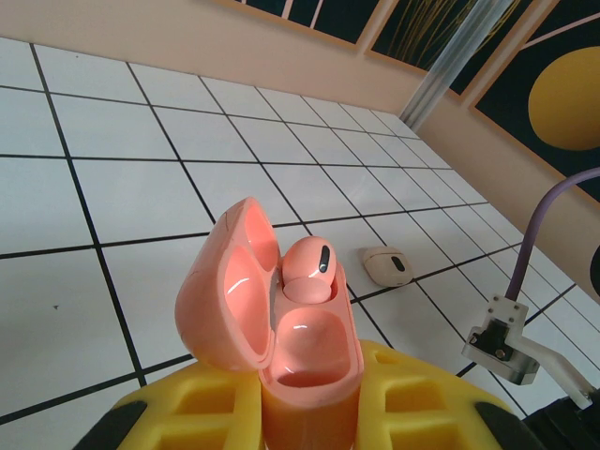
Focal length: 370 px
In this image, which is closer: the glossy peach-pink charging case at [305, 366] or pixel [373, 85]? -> Out of the glossy peach-pink charging case at [305, 366] and pixel [373, 85], closest to the camera is the glossy peach-pink charging case at [305, 366].
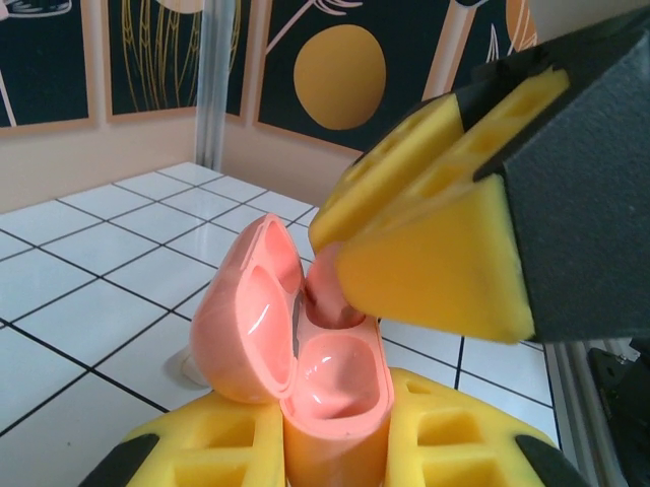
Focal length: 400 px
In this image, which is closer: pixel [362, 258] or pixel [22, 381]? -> Out of pixel [362, 258] and pixel [22, 381], closest to the camera is pixel [362, 258].
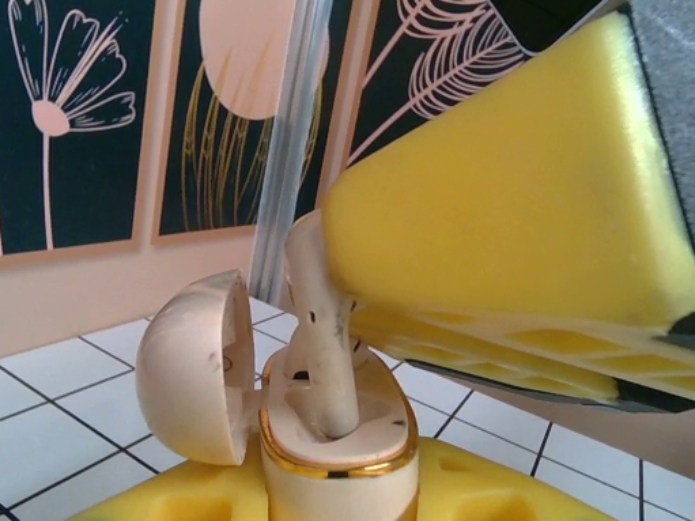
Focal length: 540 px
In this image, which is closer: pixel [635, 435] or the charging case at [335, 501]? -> Out of pixel [635, 435] and the charging case at [335, 501], closest to the camera is the charging case at [335, 501].
